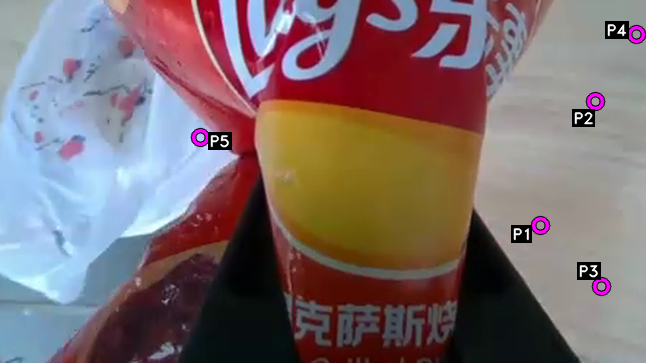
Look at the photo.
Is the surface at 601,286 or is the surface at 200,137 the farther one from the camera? surface at 200,137
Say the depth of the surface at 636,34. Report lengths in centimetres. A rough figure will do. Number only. 25
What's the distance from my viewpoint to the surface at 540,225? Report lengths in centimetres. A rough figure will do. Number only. 25
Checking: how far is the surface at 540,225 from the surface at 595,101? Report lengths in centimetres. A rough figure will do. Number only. 7
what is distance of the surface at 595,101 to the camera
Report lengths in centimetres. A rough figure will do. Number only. 25
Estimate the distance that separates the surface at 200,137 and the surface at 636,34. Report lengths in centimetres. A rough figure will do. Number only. 26
